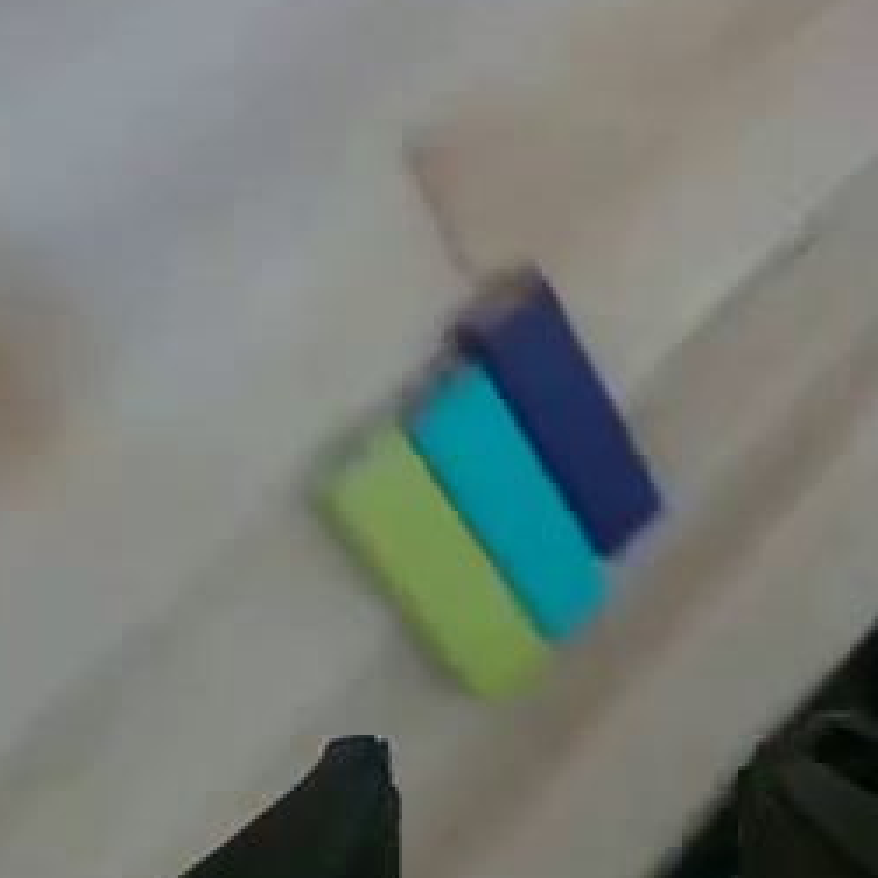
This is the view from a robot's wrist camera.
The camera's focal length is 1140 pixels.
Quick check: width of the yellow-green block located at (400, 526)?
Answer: 2.5cm
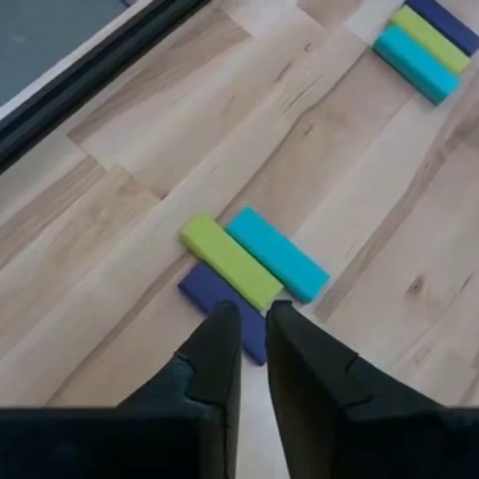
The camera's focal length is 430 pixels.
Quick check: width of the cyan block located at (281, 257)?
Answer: 2.4cm
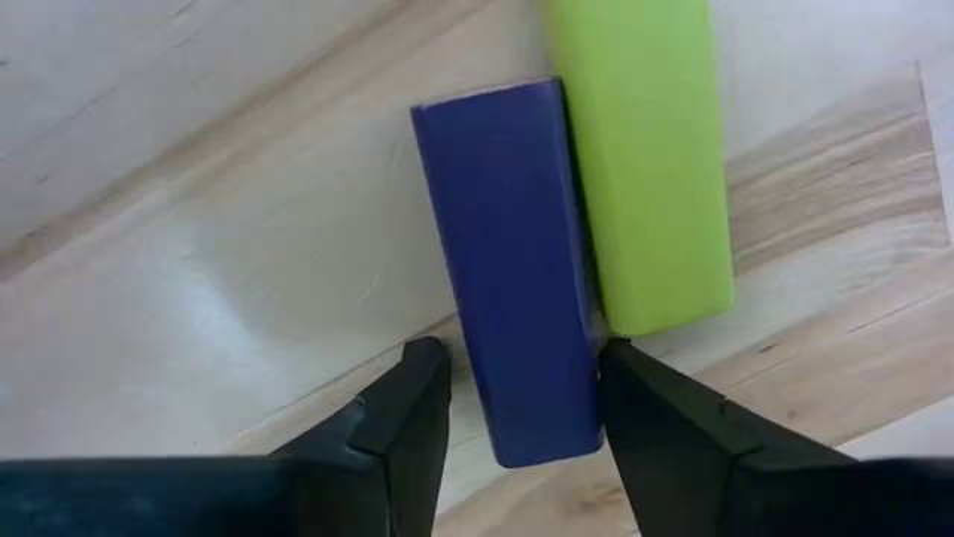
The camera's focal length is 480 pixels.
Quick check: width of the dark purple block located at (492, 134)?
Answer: 2.3cm
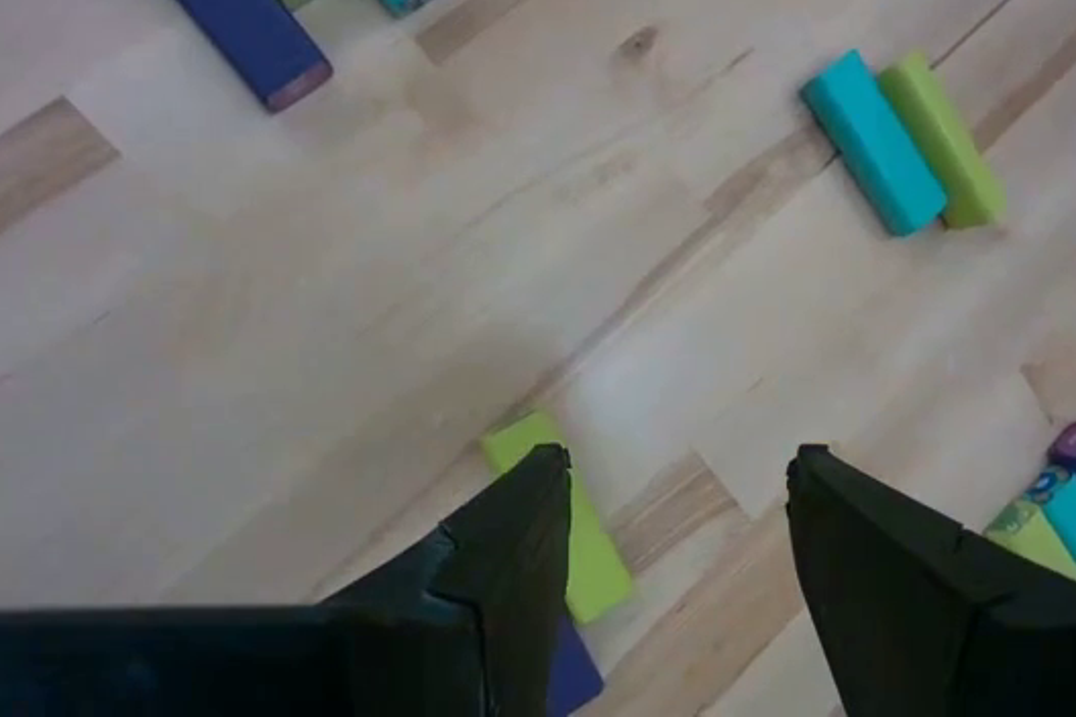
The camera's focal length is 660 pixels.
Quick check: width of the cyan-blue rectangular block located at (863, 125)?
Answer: 2.5cm
